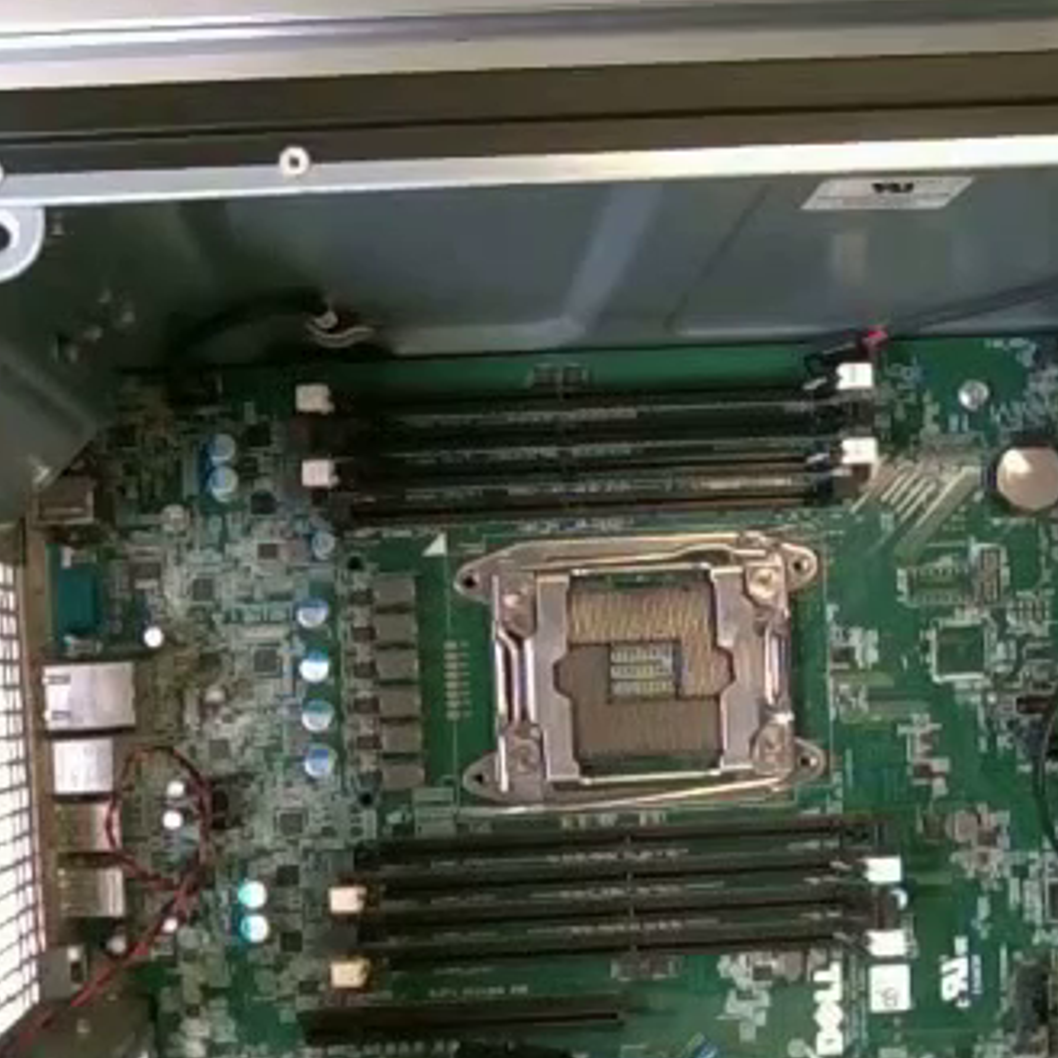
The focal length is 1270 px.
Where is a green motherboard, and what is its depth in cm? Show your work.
Position in the image: (811, 947)
Edges: (125, 838), (1032, 810)
Size in pixels = √((1032 - 125)² + (838 - 810)²) = 907 px
True size ≈ 25.9 cm
Distance = focal length · true size / size in pixels = 1270 · 25.9 / 907 = 36.3 cm
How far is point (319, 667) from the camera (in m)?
0.353
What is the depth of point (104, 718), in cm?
33.1
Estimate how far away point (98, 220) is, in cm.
22.1
